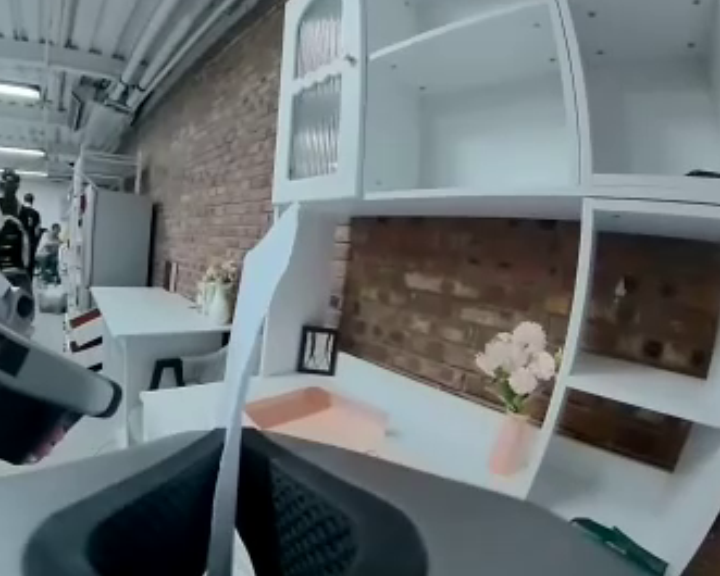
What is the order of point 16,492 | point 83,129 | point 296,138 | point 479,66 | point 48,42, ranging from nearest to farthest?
point 16,492, point 479,66, point 296,138, point 48,42, point 83,129

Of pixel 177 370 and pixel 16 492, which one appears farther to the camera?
pixel 177 370

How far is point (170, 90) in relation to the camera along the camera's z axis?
2.312 m

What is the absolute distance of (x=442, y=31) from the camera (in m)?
0.562

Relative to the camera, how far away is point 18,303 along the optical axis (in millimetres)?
161

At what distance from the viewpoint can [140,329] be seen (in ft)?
3.796

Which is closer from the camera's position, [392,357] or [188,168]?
[392,357]

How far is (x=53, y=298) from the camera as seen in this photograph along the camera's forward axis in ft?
10.155

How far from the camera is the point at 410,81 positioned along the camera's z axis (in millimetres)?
771

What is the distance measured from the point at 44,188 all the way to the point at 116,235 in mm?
3133

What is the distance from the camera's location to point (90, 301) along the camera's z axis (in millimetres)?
2037

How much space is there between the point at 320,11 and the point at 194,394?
108.2 cm

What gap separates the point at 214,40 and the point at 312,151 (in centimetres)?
191.8

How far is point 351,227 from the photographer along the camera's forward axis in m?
1.129

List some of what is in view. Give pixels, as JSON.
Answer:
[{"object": "paper", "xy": [233, 424]}]

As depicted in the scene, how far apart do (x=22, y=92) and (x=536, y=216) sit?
14.296 ft

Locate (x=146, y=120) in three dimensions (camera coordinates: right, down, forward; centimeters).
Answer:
(-217.4, -185.9, 272.7)

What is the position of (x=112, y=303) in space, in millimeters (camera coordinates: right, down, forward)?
(-1378, 105, 1480)
